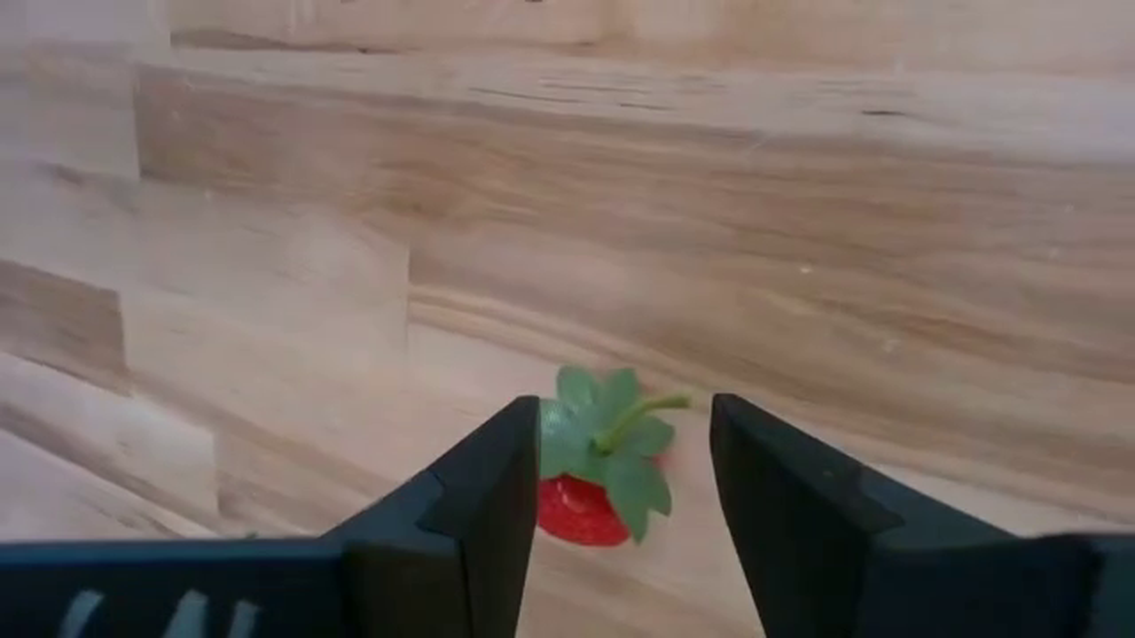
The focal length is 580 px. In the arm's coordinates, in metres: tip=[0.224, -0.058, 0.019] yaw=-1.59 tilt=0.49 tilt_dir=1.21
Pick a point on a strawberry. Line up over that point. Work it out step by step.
Strawberry: pixel (605, 440)
Going straight down, the gripper lands at: (673, 382)
Gap right in the picture ≈ -0.010 m
Gap up in the picture ≈ -0.010 m
Picture right, in the arm's axes = (cos(yaw), sin(yaw)) = (cos(-1.59), sin(-1.59)) = (-0.019, -1.000)
Picture up, in the arm's axes = (-sin(yaw), cos(yaw)) = (1.000, -0.019)
Move = gap right × picture right + gap up × picture up = -0.010 × (-0.019, -1.000) + (-0.010) × (1.000, -0.019) = (-0.010, 0.010) m
New position = tip + move = (0.224, -0.058) + (-0.010, 0.010) = (0.214, -0.048) m
Length of the move = √((-0.010)² + 0.010²) = 0.014 m
Already lined up (within 0.02 m)? 0.014 < 0.02, so yes
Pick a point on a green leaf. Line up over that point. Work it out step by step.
Green leaf: pixel (577, 383)
Going straight down, the gripper lands at: (673, 382)
Gap right in the picture ≈ -0.020 m
Gap up in the picture ≈ -0.001 m
Picture right, in the arm's axes = (cos(yaw), sin(yaw)) = (cos(-1.59), sin(-1.59)) = (-0.019, -1.000)
Picture up, in the arm's axes = (-sin(yaw), cos(yaw)) = (1.000, -0.019)
Move = gap right × picture right + gap up × picture up = -0.020 × (-0.019, -1.000) + (-0.001) × (1.000, -0.019) = (-0.001, 0.020) m
New position = tip + move = (0.224, -0.058) + (-0.001, 0.020) = (0.223, -0.038) m
Length of the move = √((-0.001)² + 0.020²) = 0.02002 m
Already lined up (within 0.02 m)? 0.02002 ≥ 0.02, so no
